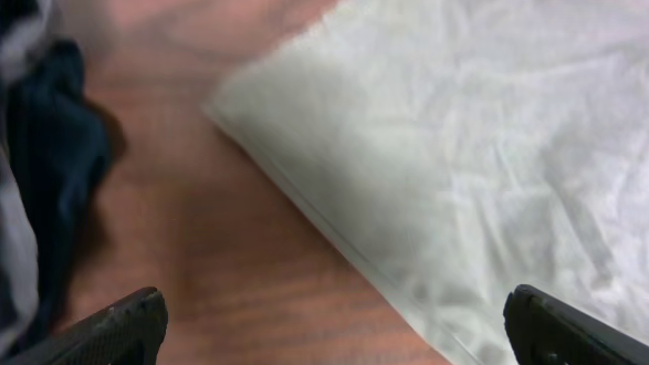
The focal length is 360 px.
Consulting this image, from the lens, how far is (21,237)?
142 mm

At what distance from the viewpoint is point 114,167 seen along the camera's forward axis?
21.4cm

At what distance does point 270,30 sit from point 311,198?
131 mm

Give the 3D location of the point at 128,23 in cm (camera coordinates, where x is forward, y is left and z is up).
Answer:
(25.5, 13.7, 11.2)

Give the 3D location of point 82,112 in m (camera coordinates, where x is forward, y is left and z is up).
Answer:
(0.198, 0.131, 0.038)

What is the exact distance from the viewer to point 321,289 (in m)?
0.194

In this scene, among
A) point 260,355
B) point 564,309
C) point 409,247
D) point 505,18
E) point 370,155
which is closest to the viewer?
point 564,309

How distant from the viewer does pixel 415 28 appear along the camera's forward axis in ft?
0.873

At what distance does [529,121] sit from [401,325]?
0.537ft

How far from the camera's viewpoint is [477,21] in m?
0.272

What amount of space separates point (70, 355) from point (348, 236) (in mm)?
153

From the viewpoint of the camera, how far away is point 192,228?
20.3cm

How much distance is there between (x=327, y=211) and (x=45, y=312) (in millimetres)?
144

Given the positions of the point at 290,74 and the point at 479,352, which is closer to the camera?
the point at 479,352

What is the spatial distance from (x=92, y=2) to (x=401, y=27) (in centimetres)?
22.5

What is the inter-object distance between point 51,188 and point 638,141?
0.357 meters

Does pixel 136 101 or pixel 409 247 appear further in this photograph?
pixel 136 101

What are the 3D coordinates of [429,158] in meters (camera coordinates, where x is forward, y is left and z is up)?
(0.227, -0.067, 0.015)

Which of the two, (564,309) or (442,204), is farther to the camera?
(442,204)

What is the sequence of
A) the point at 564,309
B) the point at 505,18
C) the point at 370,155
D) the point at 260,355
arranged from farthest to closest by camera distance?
the point at 505,18 → the point at 370,155 → the point at 260,355 → the point at 564,309

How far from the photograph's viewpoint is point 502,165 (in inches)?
8.95

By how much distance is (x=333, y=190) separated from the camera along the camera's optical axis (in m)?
0.216

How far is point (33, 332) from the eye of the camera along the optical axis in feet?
0.537
